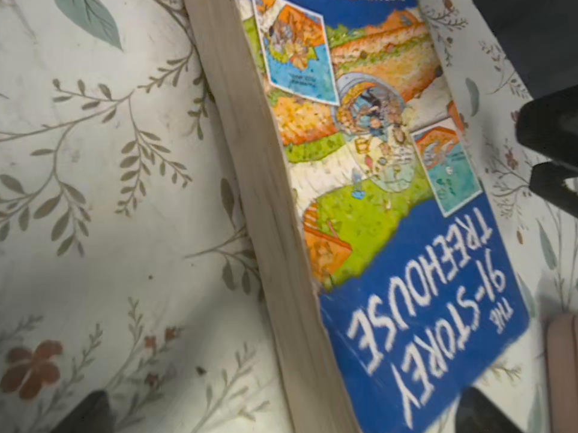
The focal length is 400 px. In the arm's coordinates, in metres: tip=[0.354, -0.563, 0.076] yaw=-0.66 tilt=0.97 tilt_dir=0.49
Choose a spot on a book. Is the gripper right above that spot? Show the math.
Book: at (395, 304)
Where the gripper would land: (201, 397)
Offset right in the picture ≈ 0.059 m
Offset up in the picture ≈ 0.027 m
Picture right, in the arm's axes = (cos(yaw), sin(yaw)) = (cos(-0.66), sin(-0.66)) = (0.790, -0.613)
Picture up, in the arm's axes = (-sin(yaw), cos(yaw)) = (0.613, 0.790)
Move = offset right × picture right + offset up × picture up = 0.059 × (0.790, -0.613) + 0.027 × (0.613, 0.790) = (0.063, -0.015) m
Target = tip + move = (0.354, -0.563) + (0.063, -0.015) = (0.417, -0.578) m
Length of the move = √(0.063² + (-0.015)²) = 0.065 m
Lined up (within 0.02 m)? 0.065 ≥ 0.02, so no
